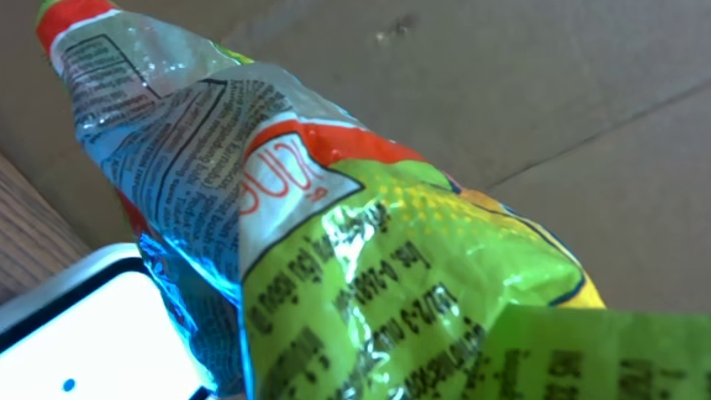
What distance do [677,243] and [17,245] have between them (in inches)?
14.62

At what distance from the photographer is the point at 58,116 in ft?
0.775

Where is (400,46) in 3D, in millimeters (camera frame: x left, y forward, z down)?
(-23, 202, -78)

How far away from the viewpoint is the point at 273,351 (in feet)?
0.168

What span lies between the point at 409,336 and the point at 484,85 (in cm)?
17.9

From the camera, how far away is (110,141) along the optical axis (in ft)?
0.251

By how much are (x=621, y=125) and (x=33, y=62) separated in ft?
1.063

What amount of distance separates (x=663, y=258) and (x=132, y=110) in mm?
273

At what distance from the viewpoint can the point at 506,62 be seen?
19.9 centimetres

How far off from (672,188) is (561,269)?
0.206 metres

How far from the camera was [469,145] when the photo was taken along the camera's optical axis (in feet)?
0.713

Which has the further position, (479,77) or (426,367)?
(479,77)

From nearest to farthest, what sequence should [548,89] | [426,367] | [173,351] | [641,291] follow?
[426,367] < [173,351] < [548,89] < [641,291]

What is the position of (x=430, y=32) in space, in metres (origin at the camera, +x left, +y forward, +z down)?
(-0.037, 0.198, -0.084)

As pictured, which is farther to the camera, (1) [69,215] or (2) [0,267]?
(1) [69,215]

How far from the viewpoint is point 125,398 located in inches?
6.26

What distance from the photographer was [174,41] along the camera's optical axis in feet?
0.271

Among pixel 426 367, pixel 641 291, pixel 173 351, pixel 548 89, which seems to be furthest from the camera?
pixel 641 291

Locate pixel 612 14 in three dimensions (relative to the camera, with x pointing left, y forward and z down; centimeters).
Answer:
(-12.1, 18.5, -8.8)

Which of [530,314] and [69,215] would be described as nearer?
[530,314]

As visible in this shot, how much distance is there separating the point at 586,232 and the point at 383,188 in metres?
0.213

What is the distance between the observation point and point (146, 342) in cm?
17.1

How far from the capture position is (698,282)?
232 mm
